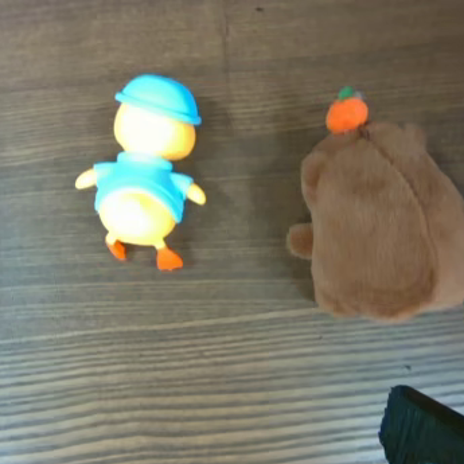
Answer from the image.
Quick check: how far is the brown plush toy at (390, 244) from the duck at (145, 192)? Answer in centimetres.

That's roughly 13.0cm.

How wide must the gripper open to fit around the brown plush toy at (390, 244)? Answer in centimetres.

9.8cm

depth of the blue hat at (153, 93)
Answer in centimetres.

Roughly 25.5cm.

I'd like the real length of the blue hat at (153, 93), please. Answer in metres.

About 0.044m.

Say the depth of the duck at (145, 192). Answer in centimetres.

Somewhere near 24.7cm.

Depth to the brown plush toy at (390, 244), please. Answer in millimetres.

It's roughly 209mm from the lens.

